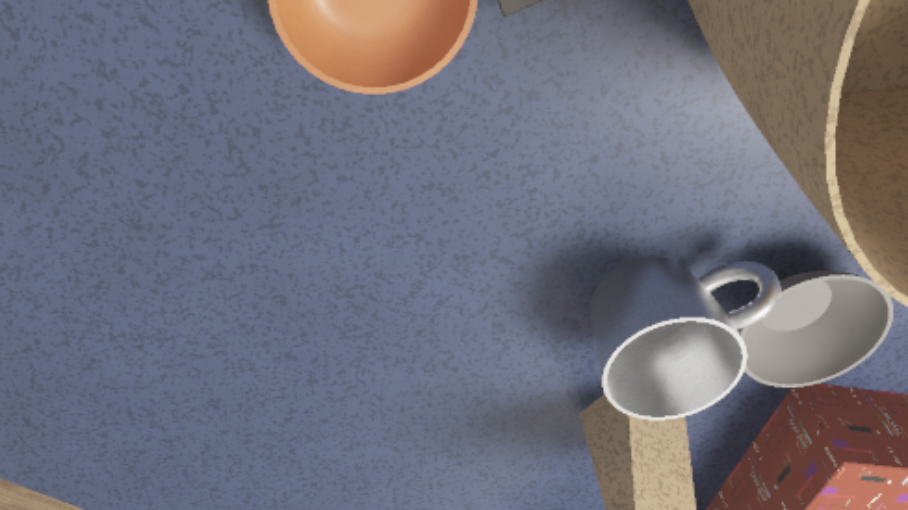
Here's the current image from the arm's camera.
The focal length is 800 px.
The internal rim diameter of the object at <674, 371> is 0.070 metres.
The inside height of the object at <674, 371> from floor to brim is 0.052 metres.
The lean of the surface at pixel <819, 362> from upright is 33°.
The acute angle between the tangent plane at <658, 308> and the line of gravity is 3°.
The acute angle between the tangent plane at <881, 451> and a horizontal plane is 90°.
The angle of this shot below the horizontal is 53°.
